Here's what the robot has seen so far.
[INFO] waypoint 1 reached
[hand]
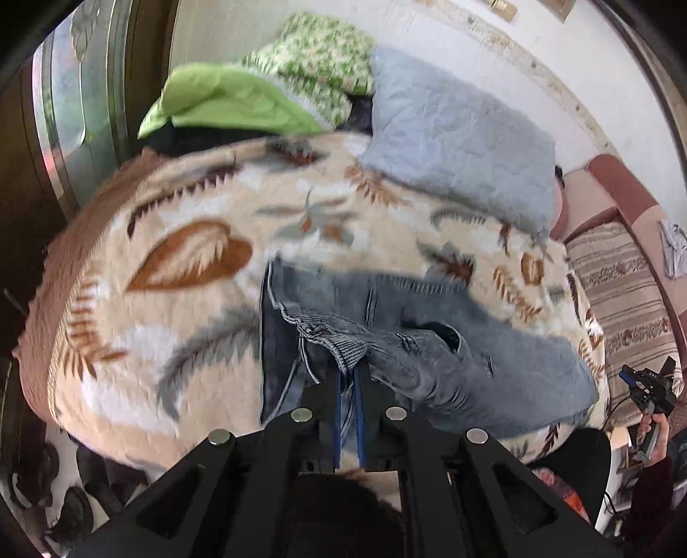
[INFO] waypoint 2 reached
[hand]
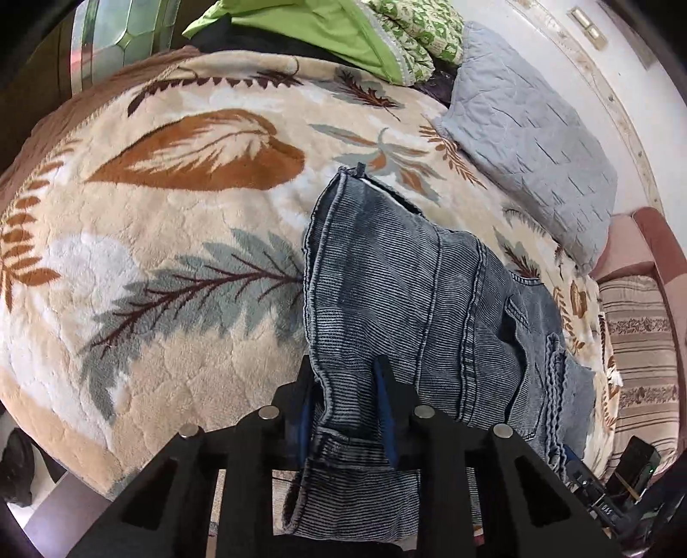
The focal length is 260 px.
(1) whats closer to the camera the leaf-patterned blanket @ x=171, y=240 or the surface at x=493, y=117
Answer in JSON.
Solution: {"result": "leaf-patterned blanket @ x=171, y=240"}
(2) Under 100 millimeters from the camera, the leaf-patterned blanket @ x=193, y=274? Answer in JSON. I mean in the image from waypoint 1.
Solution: {"result": false}
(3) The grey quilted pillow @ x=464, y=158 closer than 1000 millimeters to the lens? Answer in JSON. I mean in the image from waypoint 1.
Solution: {"result": true}
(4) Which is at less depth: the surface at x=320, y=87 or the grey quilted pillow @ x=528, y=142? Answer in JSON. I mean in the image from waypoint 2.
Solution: {"result": "surface at x=320, y=87"}
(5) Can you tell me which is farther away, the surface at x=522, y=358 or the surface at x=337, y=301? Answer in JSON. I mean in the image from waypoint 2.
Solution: {"result": "surface at x=522, y=358"}
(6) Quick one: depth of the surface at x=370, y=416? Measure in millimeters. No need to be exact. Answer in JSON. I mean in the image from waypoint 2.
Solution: {"result_mm": 102}
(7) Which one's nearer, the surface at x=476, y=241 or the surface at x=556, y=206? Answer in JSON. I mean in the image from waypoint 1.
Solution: {"result": "surface at x=476, y=241"}
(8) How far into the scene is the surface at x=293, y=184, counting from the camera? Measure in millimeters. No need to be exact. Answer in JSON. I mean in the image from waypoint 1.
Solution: {"result_mm": 421}
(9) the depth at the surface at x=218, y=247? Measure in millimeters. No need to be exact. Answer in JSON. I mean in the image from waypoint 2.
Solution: {"result_mm": 132}
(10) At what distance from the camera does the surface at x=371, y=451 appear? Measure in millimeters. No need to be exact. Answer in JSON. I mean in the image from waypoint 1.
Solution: {"result_mm": 67}
